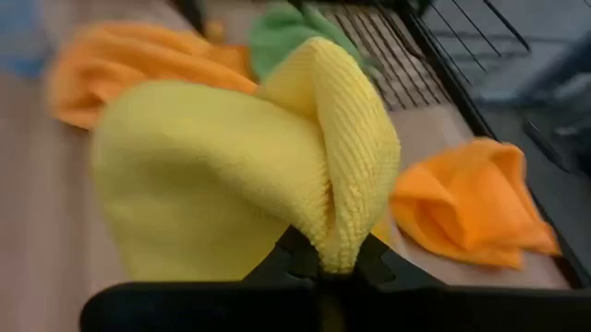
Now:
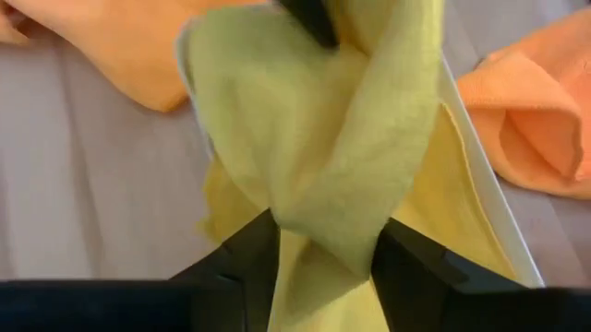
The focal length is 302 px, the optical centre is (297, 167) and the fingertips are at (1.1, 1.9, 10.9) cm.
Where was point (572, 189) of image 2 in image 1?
[467, 255]
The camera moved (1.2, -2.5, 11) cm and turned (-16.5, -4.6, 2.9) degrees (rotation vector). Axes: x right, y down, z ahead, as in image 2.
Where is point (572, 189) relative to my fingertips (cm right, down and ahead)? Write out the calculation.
In image 1: (467, 255)
Lens distortion: small
Without the rotation = (467, 255) rotated by (16.5, 4.6, -2.9) degrees = (495, 158)
Parallax in x = 495 - 572 = -77 px
Pixels from centre = 495 - 297 = 198 px
Depth = (focal length * move right - pixels from centre * move ahead) / parallax = (302 * 1.2 - 198 * 11) / (-77) = (362.4 - 2178) / (-77) = -1815.6 / (-77) = 23.6 cm
Right of the camera ≈ 21.9 cm
Down from the camera ≈ 1.7 cm
From the fingertips = (right, down, depth) - fingertips = (21.9, 1.7, 23.6) - (1.1, 1.9, 10.9) = (20.8, -0.2, 12.7) cm
If I closed now, would that point be between the fingertips? no
